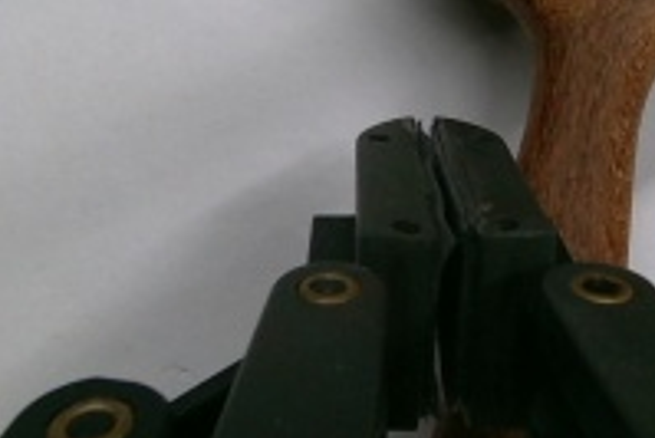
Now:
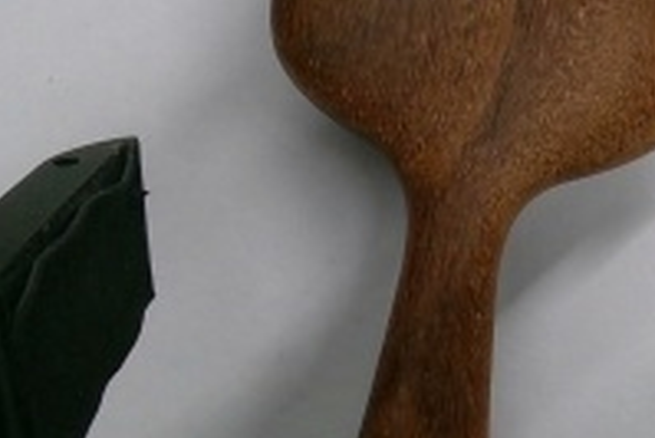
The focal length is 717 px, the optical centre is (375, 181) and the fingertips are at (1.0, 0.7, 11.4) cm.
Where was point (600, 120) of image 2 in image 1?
out of view
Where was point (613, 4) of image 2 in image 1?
out of view
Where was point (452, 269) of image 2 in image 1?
[593, 117]
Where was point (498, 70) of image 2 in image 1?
out of view
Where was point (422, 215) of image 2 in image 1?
[559, 57]
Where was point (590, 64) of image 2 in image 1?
out of view
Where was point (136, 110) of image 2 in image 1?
out of view
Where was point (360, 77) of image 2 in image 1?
out of view
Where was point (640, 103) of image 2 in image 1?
out of view
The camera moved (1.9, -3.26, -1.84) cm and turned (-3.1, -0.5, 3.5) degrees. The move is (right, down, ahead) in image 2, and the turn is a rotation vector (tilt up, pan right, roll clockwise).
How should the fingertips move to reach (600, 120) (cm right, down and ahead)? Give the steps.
In image 1: out of view, so can't triangulate
Depth by eye ≈ 12.8 cm
Right of the camera = (x − centre x) × depth ÷ focal length = (600 − 375) × 12.8 ÷ 717 = 4.0 cm
Down from the camera = (y − centre y) × depth ÷ focal length = (120 − 181) × 12.8 ÷ 717 = -1.1 cm
Offset = (right, down, depth) − fingertips = (4.0, -1.1, 12.8) − (1.0, 0.7, 11.4) = (3.0, -1.8, 1.4) cm
Between the fingers? no
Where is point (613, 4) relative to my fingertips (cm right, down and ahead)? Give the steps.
In image 1: out of view, so can't triangulate
Depth by eye ≈ 12.8 cm
Right of the camera = (x − centre x) × depth ÷ focal length = (613 − 375) × 12.8 ÷ 717 = 4.2 cm
Down from the camera = (y − centre y) × depth ÷ focal length = (4 − 181) × 12.8 ÷ 717 = -3.2 cm
Offset = (right, down, depth) − fingertips = (4.2, -3.2, 12.8) − (1.0, 0.7, 11.4) = (3.2, -3.9, 1.4) cm
Between the fingers? no
